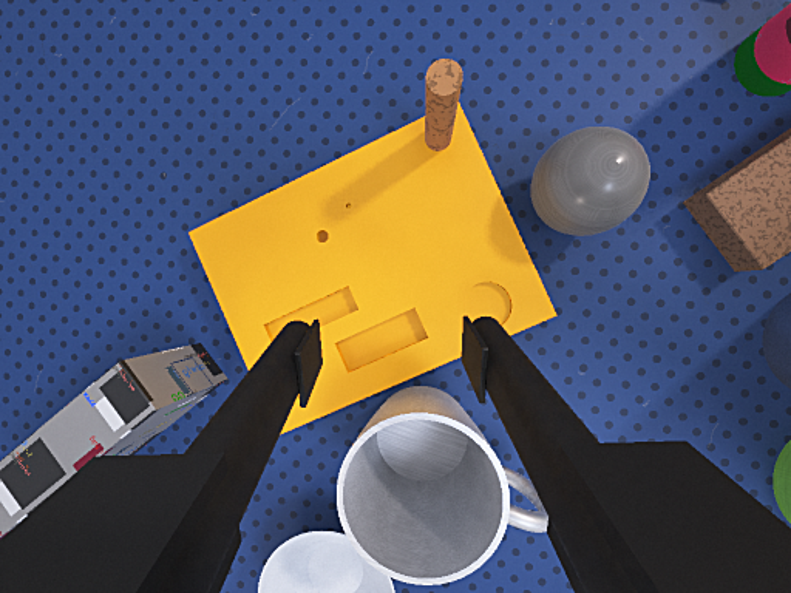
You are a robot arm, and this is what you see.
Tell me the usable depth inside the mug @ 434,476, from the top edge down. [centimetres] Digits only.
8
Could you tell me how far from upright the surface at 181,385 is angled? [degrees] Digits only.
0
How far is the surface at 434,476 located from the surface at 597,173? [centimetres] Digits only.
23
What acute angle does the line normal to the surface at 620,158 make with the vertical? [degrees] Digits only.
9
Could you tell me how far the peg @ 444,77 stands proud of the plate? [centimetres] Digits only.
7
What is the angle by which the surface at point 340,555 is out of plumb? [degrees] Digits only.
89
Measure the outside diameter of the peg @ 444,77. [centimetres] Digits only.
2
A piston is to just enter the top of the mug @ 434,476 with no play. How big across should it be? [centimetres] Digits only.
8
